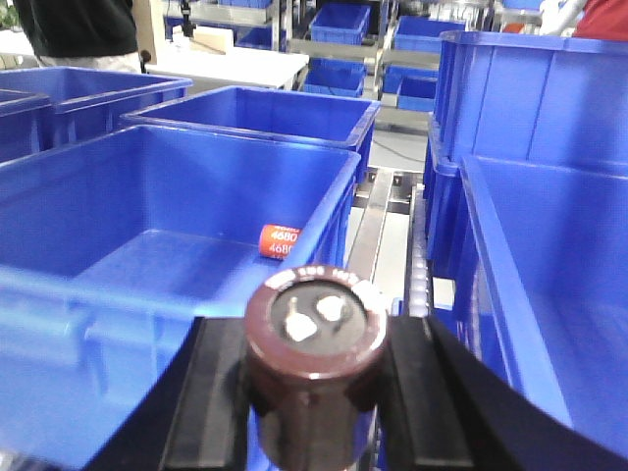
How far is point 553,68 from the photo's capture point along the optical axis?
21.67 inches

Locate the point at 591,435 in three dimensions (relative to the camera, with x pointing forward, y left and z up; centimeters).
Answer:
(42.8, -24.4, -18.8)

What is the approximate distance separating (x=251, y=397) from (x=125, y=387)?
24.0cm

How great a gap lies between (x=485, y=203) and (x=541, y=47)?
21.5cm

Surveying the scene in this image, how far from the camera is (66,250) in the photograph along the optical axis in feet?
1.836

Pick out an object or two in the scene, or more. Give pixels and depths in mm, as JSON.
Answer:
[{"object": "blue bin", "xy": [196, 191], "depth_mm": 697}, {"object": "small orange-red capacitor", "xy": [280, 240], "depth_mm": 666}, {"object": "cylindrical capacitor", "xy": [315, 378], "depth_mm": 86}]

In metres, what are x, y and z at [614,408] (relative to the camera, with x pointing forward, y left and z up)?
(0.456, -0.283, -0.176)

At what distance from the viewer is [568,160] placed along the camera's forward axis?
58.3 cm

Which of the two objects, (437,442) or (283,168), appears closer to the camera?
(437,442)

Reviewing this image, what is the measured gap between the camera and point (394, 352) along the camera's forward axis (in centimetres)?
9.7

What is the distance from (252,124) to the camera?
1118 mm

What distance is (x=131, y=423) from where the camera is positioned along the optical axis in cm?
7.7

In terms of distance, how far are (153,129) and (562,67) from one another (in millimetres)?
517

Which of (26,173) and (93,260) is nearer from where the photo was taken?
(26,173)

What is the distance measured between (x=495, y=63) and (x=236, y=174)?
1.164 ft

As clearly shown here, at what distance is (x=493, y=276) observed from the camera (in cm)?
32.8

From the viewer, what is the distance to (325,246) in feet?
1.517

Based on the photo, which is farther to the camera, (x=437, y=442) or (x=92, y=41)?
(x=92, y=41)
